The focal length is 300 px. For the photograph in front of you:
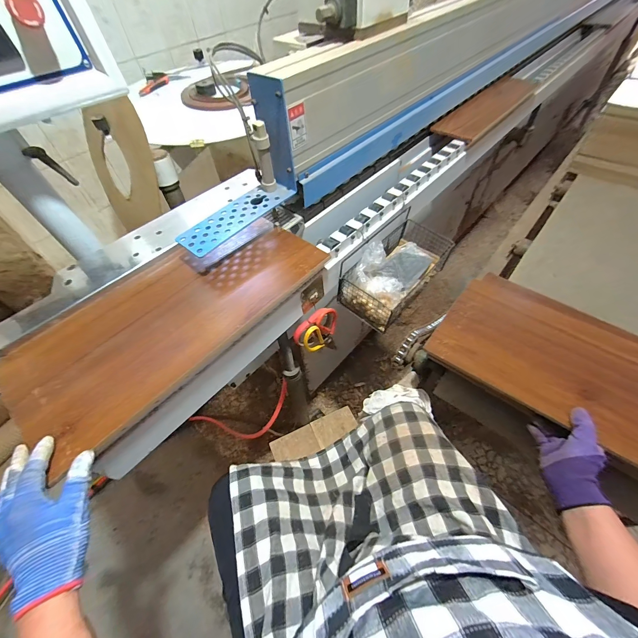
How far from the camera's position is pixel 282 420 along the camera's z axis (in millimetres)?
1281

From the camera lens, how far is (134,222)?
1153mm

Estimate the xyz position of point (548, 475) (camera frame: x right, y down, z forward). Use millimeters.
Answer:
(356, 243, 469)

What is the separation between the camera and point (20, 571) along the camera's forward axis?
0.955 ft

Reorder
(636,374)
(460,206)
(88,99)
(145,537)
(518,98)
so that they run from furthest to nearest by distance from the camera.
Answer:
(460,206) > (145,537) > (518,98) > (636,374) > (88,99)

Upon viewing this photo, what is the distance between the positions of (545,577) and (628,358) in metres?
0.523

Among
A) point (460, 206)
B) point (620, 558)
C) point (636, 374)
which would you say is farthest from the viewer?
point (460, 206)

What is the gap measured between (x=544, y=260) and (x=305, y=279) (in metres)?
0.740

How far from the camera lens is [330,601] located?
264mm

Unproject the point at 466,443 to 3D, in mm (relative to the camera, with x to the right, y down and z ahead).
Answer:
(632, 537, 1297)

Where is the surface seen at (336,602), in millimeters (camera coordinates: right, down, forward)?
(15, 242, 258)

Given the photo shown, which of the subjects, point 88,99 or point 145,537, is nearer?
point 88,99

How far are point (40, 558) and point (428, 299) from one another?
5.827 ft

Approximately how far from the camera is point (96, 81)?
1.531 ft

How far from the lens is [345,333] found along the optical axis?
48.70 inches

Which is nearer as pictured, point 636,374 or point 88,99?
point 88,99

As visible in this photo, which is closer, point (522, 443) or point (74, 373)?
point (74, 373)

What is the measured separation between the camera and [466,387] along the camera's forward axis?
66.5 cm

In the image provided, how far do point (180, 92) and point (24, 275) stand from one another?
49.19 inches

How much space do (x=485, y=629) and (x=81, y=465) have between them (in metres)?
0.410

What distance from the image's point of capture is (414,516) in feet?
1.634

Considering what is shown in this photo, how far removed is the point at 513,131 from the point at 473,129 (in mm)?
776

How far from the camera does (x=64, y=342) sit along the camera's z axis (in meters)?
0.464
